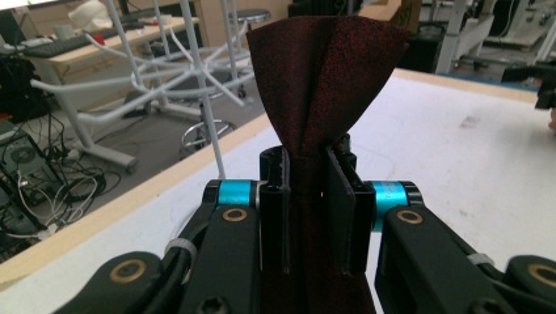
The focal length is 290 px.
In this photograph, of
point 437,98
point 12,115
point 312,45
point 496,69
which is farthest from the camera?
point 496,69

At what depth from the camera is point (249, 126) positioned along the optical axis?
1.869ft

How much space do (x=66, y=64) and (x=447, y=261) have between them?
1389 mm

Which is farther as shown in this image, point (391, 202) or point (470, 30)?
point (470, 30)

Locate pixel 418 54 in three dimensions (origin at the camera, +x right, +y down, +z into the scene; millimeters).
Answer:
(1051, -770, 2114)

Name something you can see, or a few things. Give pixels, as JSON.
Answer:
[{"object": "band", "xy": [328, 72]}]

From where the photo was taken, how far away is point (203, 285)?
0.163 feet

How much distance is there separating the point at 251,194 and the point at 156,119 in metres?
2.19

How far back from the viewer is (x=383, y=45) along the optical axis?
0.279 feet

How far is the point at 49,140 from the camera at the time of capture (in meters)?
1.80

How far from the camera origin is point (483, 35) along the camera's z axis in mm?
2399

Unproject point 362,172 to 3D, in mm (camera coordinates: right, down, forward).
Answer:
(124, 22, 418)

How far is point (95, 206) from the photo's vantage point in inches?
53.80

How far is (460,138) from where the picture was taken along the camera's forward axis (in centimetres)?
47.4

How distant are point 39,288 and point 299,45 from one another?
14.84 inches

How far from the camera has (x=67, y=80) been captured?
1.50m

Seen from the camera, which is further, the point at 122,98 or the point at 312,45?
the point at 122,98

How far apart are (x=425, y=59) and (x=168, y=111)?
1.96 metres
